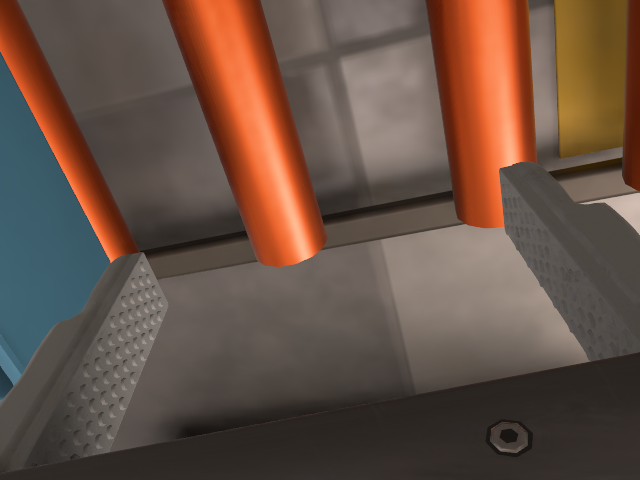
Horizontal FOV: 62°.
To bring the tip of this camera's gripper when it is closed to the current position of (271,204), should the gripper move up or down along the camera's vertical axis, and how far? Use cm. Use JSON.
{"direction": "up", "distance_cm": 2.5}

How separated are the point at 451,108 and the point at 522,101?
0.043 m

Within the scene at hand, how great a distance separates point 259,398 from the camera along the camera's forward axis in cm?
64.0

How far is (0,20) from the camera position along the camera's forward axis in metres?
0.340

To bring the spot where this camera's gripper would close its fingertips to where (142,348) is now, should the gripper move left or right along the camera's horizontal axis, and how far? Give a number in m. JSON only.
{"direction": "left", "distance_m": 0.048}

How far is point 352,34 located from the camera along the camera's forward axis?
16.70 inches

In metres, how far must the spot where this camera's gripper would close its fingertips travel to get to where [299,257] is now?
0.248

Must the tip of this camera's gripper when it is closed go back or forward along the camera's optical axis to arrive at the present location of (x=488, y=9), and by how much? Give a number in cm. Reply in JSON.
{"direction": "forward", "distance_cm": 15.1}

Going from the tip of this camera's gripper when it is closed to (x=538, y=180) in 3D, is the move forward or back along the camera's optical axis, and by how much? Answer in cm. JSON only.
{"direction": "back", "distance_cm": 2.4}

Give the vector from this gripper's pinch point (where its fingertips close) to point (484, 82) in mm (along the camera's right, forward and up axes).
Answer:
(100, 172, 96)

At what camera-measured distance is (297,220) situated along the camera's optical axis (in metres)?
0.387

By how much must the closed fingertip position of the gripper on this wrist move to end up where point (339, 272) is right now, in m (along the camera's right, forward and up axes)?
(0.019, 0.387, -0.033)

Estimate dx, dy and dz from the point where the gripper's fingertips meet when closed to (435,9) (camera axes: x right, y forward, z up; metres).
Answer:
(0.069, 0.167, 0.139)

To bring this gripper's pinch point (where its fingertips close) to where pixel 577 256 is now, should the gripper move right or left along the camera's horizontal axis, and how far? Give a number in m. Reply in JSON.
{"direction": "right", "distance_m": 0.048}

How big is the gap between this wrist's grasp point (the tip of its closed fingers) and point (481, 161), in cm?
23.1

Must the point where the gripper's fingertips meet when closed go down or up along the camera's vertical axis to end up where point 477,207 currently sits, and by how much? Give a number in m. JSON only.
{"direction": "up", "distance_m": 0.023}

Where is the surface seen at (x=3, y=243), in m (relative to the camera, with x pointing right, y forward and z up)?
(-0.181, 0.304, -0.002)

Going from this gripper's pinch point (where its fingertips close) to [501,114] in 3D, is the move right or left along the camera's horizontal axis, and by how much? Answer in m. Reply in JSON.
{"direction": "right", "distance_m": 0.113}

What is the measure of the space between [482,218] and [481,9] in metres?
0.138

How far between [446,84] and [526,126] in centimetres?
5.9
